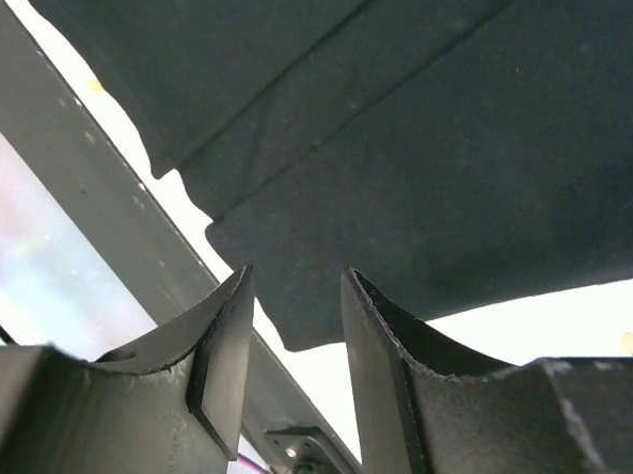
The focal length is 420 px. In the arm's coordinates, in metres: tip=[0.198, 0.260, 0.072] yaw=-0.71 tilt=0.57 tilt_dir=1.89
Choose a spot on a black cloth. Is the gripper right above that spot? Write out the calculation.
Black cloth: pixel (416, 124)
Where the gripper would land: (363, 196)
Gap right in the image ≈ 0.020 m
Gap up in the image ≈ 0.038 m
Image right, in the arm's axes = (cos(yaw), sin(yaw)) = (cos(-0.71), sin(-0.71)) = (0.758, -0.652)
Image up, in the arm's axes = (-sin(yaw), cos(yaw)) = (0.652, 0.758)
Move = gap right × image right + gap up × image up = 0.020 × (0.758, -0.652) + 0.038 × (0.652, 0.758) = (0.040, 0.016) m
New position = tip + move = (0.198, 0.260) + (0.040, 0.016) = (0.238, 0.276) m
Length of the move = √(0.040² + 0.016²) = 0.043 m
Lined up (within 0.02 m)? 0.043 ≥ 0.02, so no
